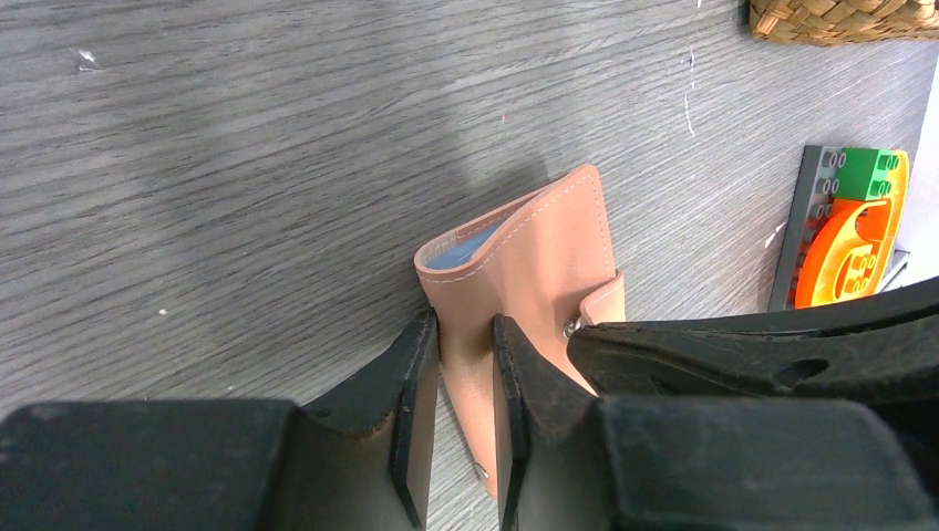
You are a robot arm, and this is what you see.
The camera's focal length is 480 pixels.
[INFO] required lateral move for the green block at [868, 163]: right
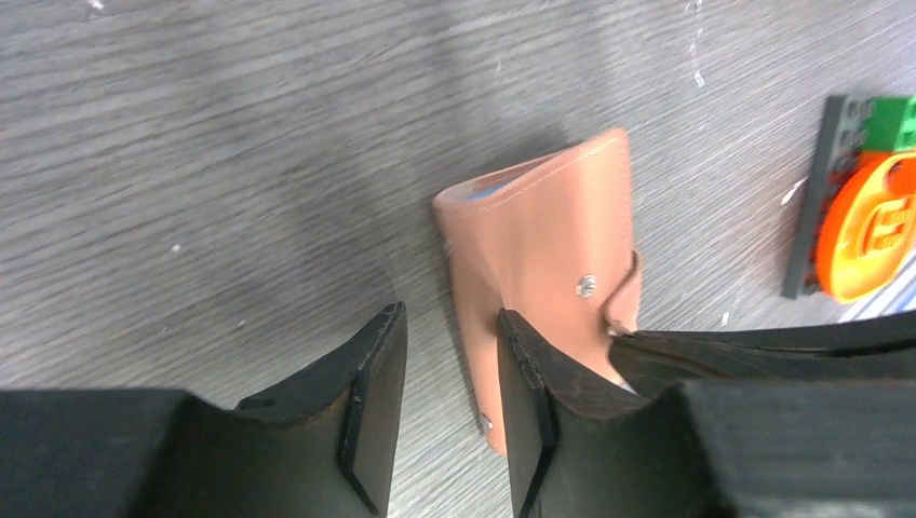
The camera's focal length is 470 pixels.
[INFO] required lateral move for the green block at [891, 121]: right
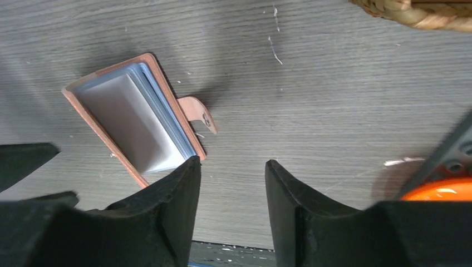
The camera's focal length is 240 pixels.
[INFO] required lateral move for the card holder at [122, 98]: left
